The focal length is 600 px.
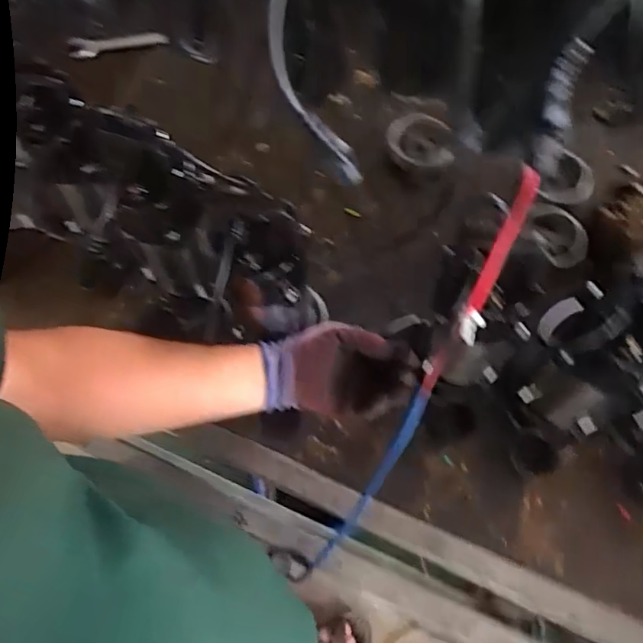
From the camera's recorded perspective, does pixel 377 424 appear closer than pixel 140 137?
No

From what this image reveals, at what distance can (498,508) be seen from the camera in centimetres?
71.9

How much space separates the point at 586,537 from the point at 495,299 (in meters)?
0.352

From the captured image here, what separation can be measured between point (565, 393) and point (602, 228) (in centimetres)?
27.2

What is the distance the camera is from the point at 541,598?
0.666 metres

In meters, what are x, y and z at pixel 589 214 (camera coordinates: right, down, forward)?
(0.362, -0.145, 0.806)

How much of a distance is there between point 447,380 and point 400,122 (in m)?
0.422

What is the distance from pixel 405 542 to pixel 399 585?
4.7 cm

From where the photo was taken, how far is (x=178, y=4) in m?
0.538

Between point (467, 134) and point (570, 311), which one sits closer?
point (467, 134)

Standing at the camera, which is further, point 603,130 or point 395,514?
point 603,130

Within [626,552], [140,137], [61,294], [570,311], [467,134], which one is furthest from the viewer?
[61,294]

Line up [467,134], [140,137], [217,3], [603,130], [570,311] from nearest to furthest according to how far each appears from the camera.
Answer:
[467,134] < [217,3] < [140,137] < [570,311] < [603,130]

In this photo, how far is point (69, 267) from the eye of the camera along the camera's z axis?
79.9 cm

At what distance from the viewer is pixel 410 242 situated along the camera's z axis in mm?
632

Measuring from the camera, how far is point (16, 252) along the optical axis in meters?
0.809

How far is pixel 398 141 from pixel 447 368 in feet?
1.217

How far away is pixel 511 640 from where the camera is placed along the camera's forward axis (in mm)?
654

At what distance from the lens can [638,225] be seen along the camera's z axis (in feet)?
2.510

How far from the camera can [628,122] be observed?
91.6cm

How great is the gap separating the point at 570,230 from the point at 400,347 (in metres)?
0.337

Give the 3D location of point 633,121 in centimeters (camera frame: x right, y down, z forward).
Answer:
(47.9, -30.7, 91.7)

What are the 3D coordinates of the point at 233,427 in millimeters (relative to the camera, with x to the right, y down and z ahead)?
(-110, 132, 748)
